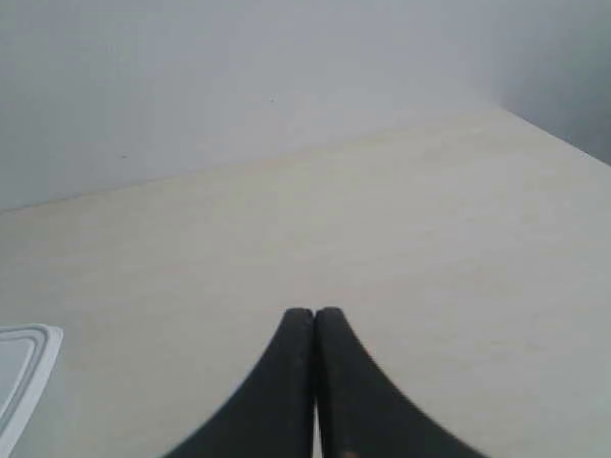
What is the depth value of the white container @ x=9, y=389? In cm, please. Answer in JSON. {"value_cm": 36.4}
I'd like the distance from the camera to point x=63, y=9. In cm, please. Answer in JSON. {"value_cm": 60.9}
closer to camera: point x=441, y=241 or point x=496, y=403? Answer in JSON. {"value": "point x=496, y=403"}
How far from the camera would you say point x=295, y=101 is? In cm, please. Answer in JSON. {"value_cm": 72.5}
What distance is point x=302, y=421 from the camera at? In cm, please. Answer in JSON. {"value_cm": 7.5}
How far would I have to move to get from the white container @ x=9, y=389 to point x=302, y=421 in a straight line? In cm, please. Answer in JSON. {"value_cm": 36.6}
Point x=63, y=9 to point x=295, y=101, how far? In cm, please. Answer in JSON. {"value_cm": 31.4}
